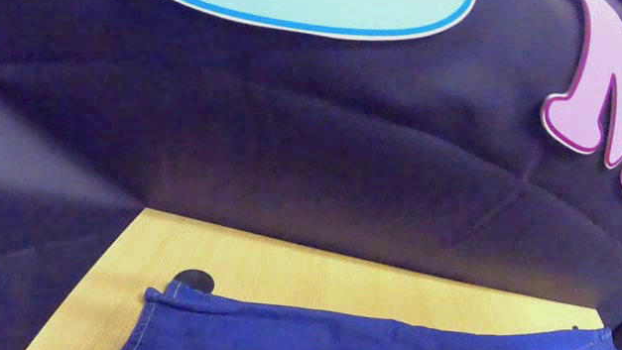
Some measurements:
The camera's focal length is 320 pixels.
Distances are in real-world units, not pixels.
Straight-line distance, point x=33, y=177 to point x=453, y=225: 58.4cm.
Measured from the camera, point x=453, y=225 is 38.5cm away.
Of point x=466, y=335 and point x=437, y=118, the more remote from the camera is point x=466, y=335.
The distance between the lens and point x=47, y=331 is 22.0cm.
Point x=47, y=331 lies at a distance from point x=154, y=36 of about 37.5cm.
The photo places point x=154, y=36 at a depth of 23.5cm.
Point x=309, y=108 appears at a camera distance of 28.7cm.
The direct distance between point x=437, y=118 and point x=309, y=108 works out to 11.9cm.
